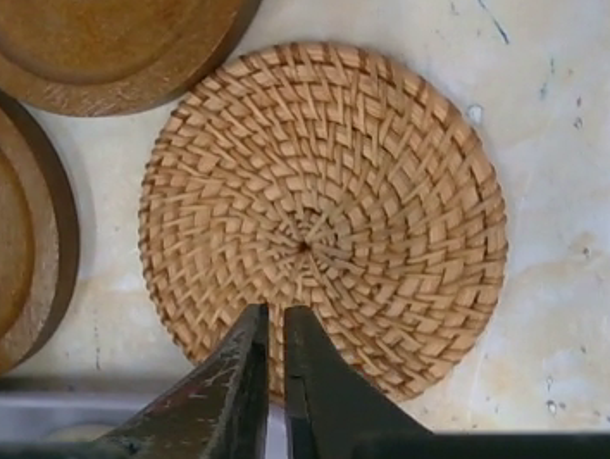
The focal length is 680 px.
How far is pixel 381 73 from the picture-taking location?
0.583 feet

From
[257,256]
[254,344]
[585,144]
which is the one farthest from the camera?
[257,256]

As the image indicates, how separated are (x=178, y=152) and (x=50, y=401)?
90 mm

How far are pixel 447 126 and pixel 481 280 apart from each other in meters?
0.04

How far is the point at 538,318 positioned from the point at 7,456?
170mm

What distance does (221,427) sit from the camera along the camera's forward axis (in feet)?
0.26

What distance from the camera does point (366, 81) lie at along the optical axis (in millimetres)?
179

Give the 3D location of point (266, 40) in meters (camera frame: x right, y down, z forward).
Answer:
(-0.011, -0.053, 0.189)

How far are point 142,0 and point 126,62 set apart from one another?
0.02 metres

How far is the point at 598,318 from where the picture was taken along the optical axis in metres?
0.18

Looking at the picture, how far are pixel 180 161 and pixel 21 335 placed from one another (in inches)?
3.09

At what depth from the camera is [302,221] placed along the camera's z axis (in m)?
0.19

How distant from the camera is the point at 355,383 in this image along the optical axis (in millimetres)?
97

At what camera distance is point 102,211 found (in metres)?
0.21

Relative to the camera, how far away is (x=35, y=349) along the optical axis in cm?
21.9

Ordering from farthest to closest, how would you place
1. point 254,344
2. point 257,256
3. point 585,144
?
point 257,256 → point 585,144 → point 254,344

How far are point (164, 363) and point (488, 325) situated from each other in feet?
0.33

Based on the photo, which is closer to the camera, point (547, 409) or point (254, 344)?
point (254, 344)

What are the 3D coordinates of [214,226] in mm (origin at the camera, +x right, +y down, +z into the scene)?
(-27, -1, 197)

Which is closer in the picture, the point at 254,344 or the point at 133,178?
the point at 254,344

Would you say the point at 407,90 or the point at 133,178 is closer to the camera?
the point at 407,90

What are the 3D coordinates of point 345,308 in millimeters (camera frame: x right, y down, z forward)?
(11, 22, 193)

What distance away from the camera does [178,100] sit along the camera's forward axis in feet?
0.65
